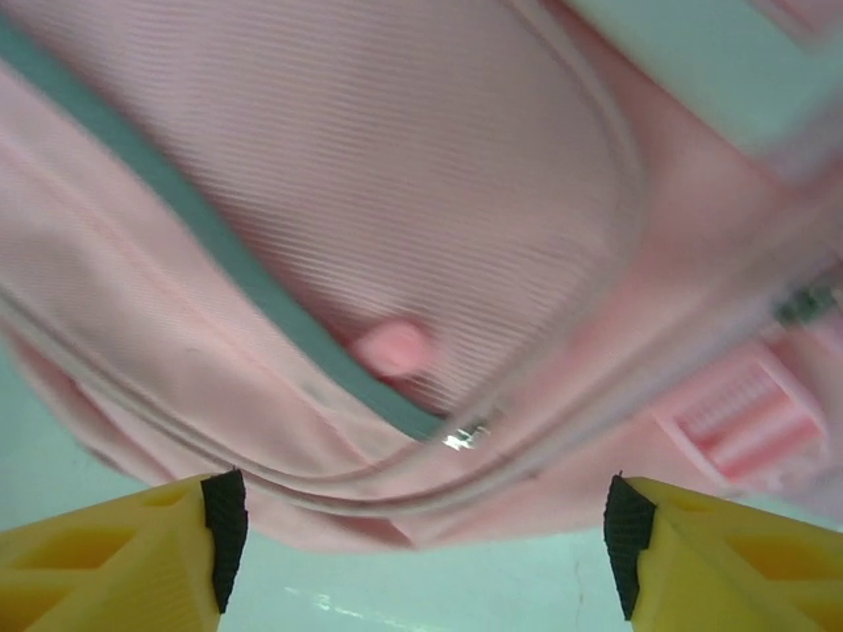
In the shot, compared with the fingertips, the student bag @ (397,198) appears higher.
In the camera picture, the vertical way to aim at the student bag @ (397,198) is up.
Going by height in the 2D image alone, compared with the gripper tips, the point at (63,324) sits higher.
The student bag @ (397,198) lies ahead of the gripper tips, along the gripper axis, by 6.9 cm.
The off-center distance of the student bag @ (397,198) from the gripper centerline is 0.8 cm to the left.
